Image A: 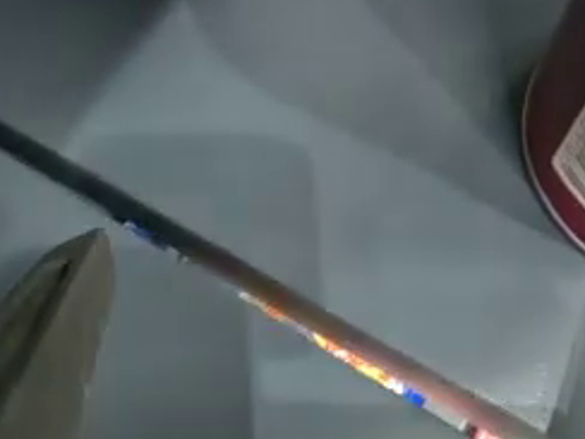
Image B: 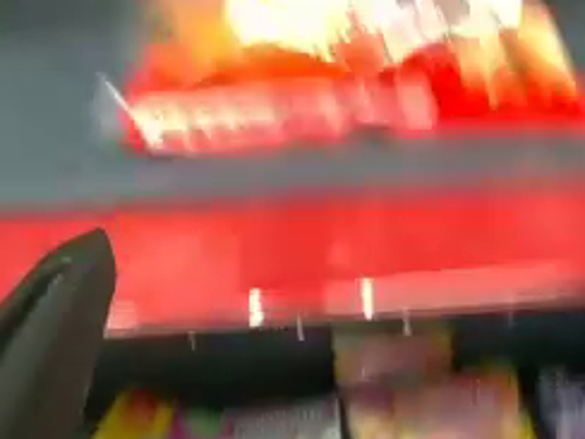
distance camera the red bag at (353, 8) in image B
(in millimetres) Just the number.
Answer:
284
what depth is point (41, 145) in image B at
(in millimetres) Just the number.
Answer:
302
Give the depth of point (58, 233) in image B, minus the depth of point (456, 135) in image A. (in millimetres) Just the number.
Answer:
103
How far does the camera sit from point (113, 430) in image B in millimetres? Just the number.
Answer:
684
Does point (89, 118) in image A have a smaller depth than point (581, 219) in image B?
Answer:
yep
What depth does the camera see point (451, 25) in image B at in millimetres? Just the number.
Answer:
281
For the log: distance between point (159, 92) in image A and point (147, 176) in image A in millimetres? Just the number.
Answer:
19
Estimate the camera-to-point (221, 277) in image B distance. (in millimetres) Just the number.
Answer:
268
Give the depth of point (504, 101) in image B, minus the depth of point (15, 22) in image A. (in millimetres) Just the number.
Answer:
100
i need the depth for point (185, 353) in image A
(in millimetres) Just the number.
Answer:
154
